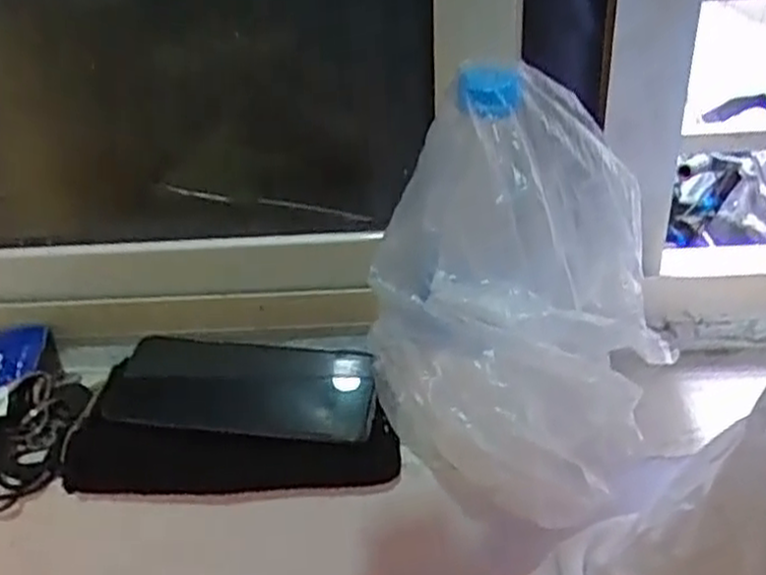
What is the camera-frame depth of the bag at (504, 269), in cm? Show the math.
Opposite edges: (522, 62), (522, 518)
Physical size parallel to the image plane ≈ 24.4 cm
Size in the image = 518 − 62 = 456 px
Focal length ≈ 790 px
Depth = focal length × physical size ÷ size in the image = 790 × 24.4 ÷ 456 = 42.3 cm
